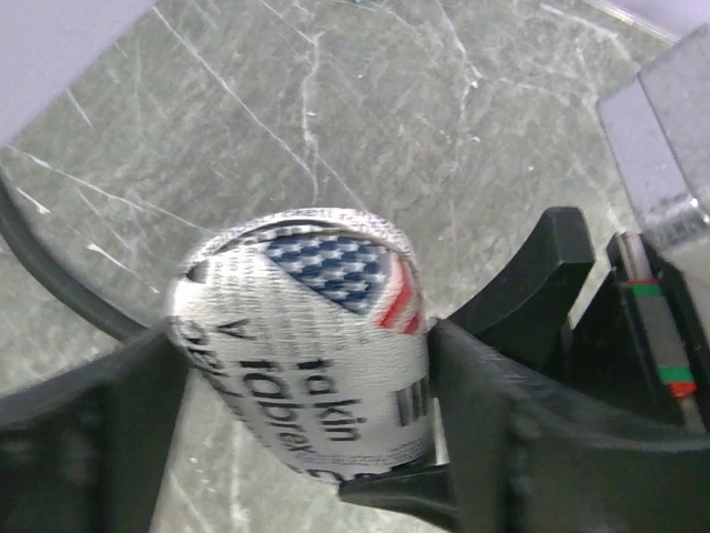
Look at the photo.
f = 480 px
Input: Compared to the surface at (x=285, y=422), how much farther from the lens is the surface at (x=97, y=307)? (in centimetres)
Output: ~29.8 cm
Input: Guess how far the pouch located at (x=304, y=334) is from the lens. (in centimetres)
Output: ~10.7 cm
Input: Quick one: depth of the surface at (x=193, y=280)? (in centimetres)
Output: ~10.6 cm
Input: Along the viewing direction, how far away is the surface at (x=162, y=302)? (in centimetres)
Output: ~46.4 cm
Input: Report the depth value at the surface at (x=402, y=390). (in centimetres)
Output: ~12.6 cm
